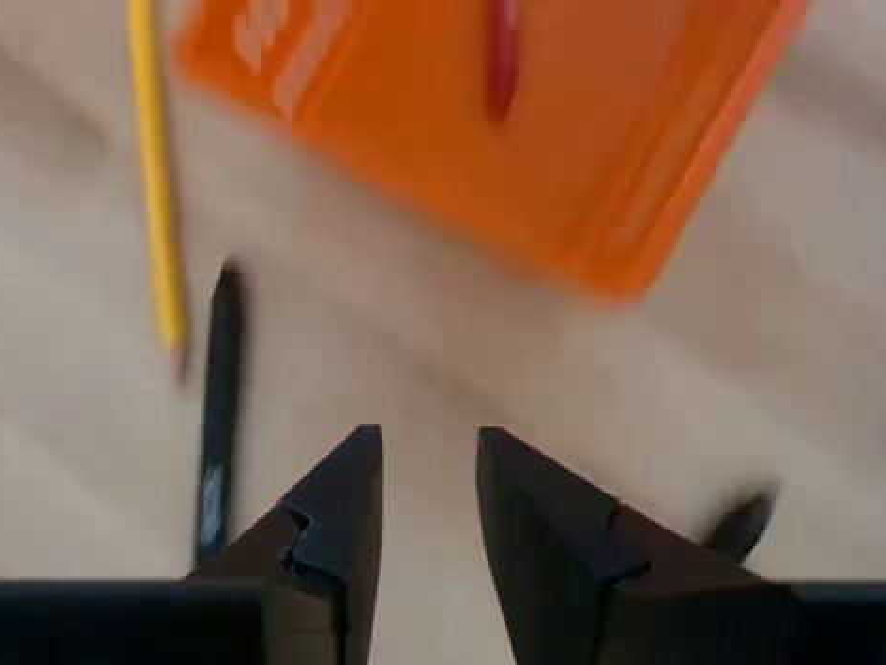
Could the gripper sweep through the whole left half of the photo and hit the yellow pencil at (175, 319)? Yes
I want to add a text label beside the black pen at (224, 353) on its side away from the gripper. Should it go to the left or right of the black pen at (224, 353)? Left
